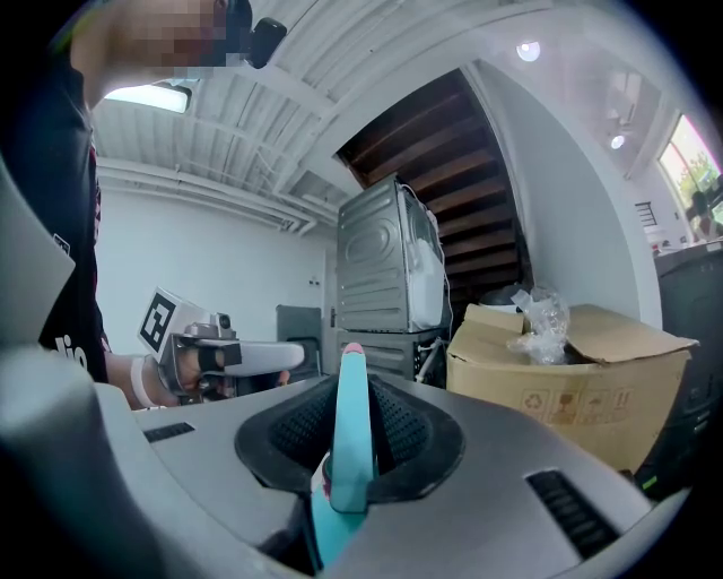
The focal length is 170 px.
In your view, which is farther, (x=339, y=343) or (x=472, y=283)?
(x=472, y=283)

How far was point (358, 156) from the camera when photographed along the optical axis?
1.40 metres

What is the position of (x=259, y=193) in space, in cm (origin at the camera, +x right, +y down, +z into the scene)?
(-141.3, -132.2, 198.6)

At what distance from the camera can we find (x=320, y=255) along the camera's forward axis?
2776 mm

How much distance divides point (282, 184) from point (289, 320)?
1.58m

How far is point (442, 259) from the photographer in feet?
3.31

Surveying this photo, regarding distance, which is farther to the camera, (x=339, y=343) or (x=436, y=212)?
(x=436, y=212)

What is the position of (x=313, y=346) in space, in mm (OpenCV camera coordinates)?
(-641, 777, 2191)

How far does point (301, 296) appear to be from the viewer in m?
2.41

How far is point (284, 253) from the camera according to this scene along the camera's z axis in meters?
2.33

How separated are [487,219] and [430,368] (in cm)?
162.0

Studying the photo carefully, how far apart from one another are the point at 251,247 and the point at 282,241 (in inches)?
18.64

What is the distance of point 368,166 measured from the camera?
1.52 metres

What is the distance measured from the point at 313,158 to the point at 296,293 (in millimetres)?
1711

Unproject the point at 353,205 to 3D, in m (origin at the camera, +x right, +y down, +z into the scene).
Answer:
(-0.052, -0.545, 1.044)

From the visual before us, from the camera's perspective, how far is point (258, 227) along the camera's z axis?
211.0cm

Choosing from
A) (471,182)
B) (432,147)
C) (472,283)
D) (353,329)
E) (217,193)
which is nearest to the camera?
(353,329)

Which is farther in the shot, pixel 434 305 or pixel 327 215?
pixel 327 215

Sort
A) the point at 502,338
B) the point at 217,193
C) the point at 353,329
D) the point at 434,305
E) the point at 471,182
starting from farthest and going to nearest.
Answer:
the point at 217,193
the point at 471,182
the point at 353,329
the point at 434,305
the point at 502,338

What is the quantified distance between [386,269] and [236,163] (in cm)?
217.4

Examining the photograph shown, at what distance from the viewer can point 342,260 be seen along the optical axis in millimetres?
1048

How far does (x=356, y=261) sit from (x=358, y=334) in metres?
0.40

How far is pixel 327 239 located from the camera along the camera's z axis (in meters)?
2.91
